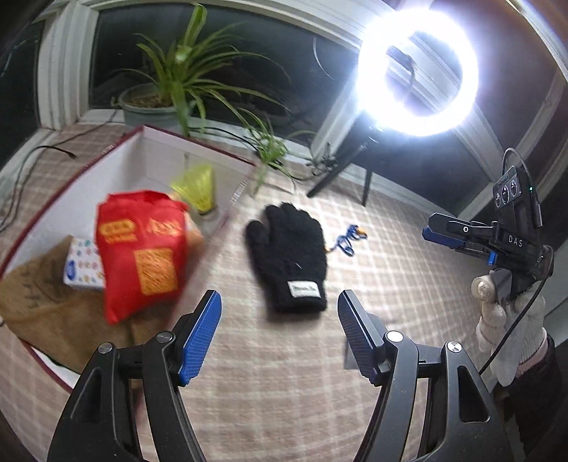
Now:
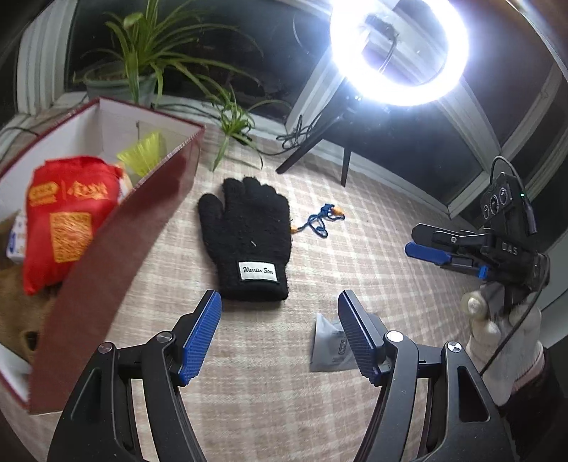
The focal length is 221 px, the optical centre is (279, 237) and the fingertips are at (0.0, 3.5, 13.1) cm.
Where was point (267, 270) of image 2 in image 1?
[311, 288]
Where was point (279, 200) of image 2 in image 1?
[314, 225]
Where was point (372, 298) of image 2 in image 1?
[391, 307]
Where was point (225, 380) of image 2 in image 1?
[280, 378]
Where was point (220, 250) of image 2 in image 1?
[272, 272]
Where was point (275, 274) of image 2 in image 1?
[318, 291]
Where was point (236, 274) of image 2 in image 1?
[287, 292]
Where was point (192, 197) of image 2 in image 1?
[240, 224]
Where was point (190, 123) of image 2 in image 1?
[241, 159]
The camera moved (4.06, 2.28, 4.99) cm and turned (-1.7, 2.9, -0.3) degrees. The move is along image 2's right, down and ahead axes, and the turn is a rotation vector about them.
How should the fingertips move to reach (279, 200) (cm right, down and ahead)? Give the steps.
In image 1: (314, 225)
Lens distortion: small
Corrected for the turn = (314, 225) rotated by (1.7, -2.9, 0.3) degrees = (303, 219)
Parallax in x = 303 - 279 = 24 px
Pixels from centre = 303 - 279 = 24 px
Depth = (focal length · move right - pixels from centre · move ahead) / parallax = (221 · 4.06 - 24 · 4.99) / 24 = (897.26 - 119.76) / 24 = 777.5 / 24 = 32.4 cm
Right of the camera = (x - centre x) · depth / focal length = (279 - 279) · 32.4 / 221 = 0.0 cm
Down from the camera = (y - centre y) · depth / focal length = (200 - 237) · 32.4 / 221 = -5.4 cm
From the fingertips = (right, down, depth) - fingertips = (0.0, -5.4, 32.4) - (0.0, 3.5, 13.1) = (0.0, -8.9, 19.3) cm
Between the fingers? no
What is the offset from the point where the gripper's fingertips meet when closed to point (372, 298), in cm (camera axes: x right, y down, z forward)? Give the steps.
In image 1: (391, 307)
Lens distortion: too large to triangulate
Depth ≈ 31.7 cm
Right of the camera ≈ 14.7 cm
Down from the camera ≈ 9.6 cm
From the fingertips = (right, down, depth) - fingertips = (14.7, 9.6, 31.7) - (0.0, 3.5, 13.1) = (14.7, 6.1, 18.6) cm
Between the fingers? no
